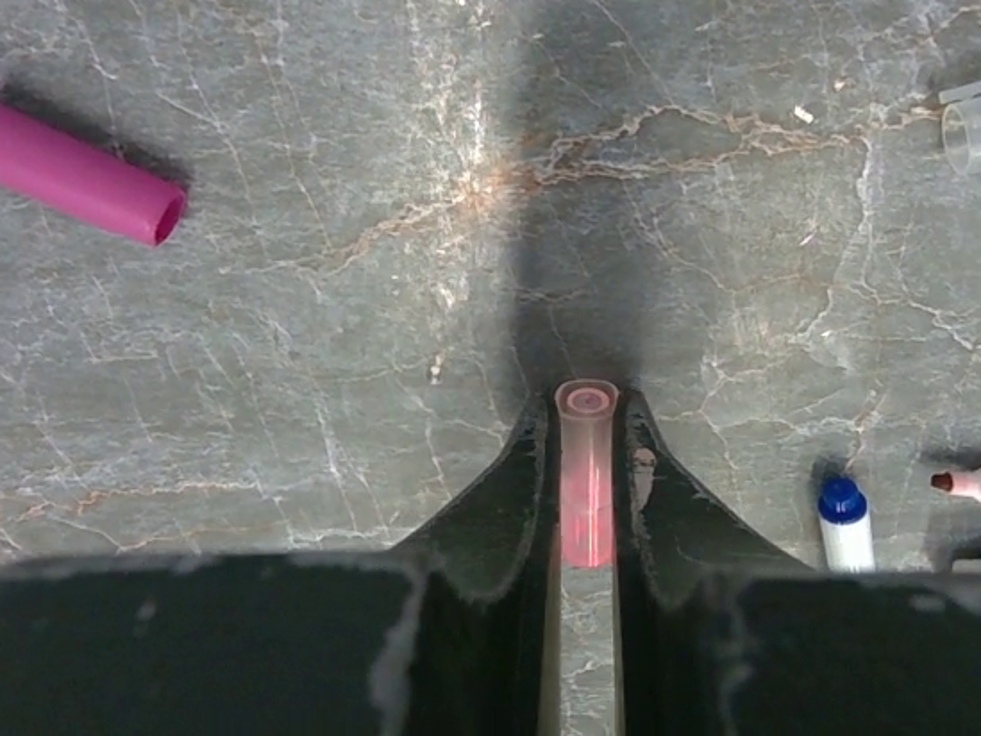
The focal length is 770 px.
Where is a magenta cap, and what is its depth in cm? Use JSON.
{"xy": [25, 152], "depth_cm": 11.9}
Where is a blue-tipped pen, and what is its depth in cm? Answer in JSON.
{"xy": [846, 522], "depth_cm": 15.3}
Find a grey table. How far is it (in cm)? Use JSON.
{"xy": [367, 324], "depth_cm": 14.3}
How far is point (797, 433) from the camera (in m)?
0.153
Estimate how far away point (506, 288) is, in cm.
13.9
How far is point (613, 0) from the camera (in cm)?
11.5
